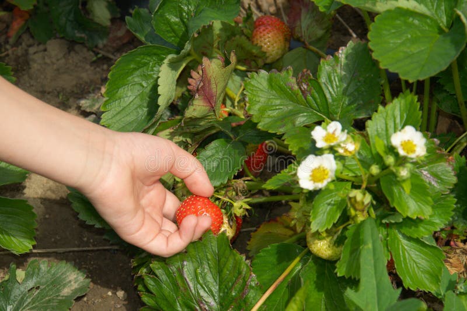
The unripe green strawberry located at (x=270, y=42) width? About 1.0 inches, judging by the image.
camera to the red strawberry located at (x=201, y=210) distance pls It's about 17.4 inches away.
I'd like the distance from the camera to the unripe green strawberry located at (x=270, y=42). 19.9 inches from the camera.
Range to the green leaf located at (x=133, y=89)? I'd estimate 19.3 inches.
